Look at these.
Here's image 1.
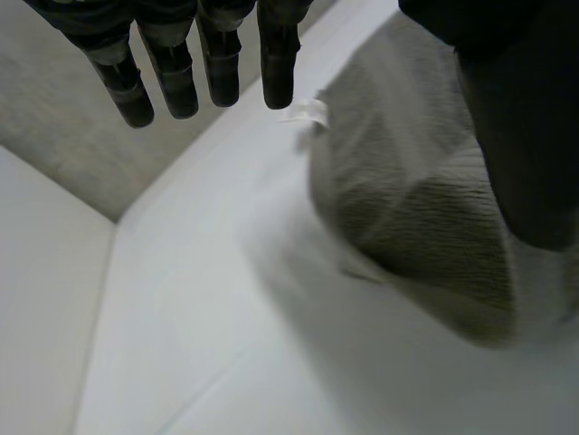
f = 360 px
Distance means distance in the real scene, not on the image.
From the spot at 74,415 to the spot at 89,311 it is 14 centimeters.
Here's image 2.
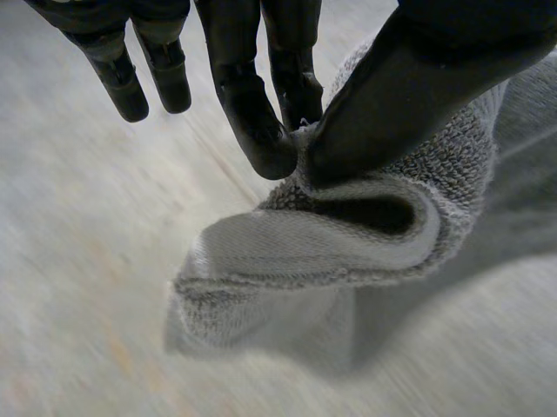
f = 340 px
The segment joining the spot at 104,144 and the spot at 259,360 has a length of 58 centimeters.
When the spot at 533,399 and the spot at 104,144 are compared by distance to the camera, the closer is the spot at 533,399.
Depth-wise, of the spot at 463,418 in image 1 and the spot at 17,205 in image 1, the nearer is the spot at 463,418 in image 1.
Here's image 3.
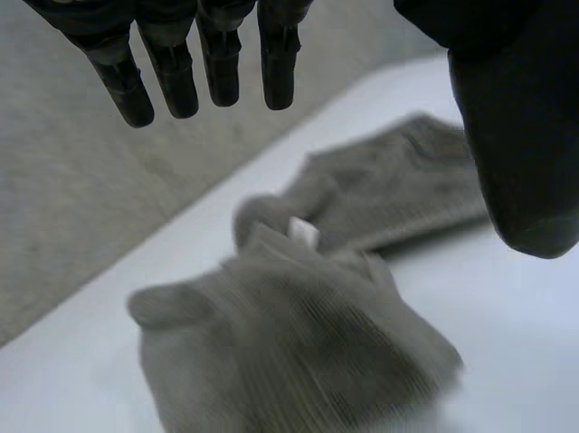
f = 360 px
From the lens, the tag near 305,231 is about 32 centimeters away.
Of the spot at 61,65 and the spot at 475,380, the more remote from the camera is the spot at 61,65.
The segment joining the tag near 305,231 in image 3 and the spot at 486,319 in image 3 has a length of 15 centimeters.
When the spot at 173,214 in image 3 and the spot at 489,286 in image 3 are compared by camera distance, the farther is the spot at 173,214 in image 3.
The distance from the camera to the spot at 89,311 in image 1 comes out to 44 centimeters.
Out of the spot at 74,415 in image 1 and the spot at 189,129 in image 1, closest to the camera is the spot at 74,415 in image 1.
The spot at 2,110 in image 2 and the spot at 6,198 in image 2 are 27 centimeters apart.
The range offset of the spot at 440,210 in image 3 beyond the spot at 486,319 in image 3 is 6 centimeters.
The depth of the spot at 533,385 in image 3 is 19 centimeters.
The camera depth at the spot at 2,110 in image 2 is 80 centimeters.
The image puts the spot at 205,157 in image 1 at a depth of 55 centimeters.
